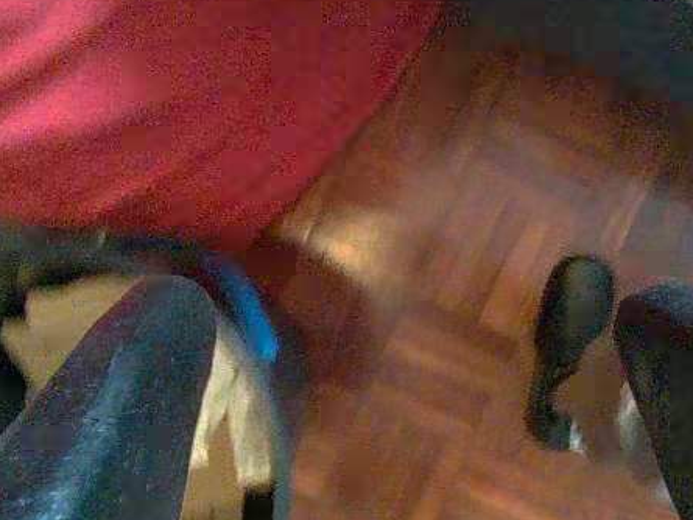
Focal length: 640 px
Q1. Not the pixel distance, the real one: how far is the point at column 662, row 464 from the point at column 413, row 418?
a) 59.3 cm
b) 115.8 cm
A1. a)

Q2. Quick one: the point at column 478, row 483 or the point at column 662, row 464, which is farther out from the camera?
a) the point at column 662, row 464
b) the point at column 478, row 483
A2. b)

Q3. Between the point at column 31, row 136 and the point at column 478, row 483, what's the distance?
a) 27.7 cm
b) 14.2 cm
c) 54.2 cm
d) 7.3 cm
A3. c)

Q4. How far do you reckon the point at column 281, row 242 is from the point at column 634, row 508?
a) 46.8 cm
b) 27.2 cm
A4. a)

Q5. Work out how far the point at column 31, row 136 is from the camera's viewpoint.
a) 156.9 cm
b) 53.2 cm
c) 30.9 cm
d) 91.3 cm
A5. c)

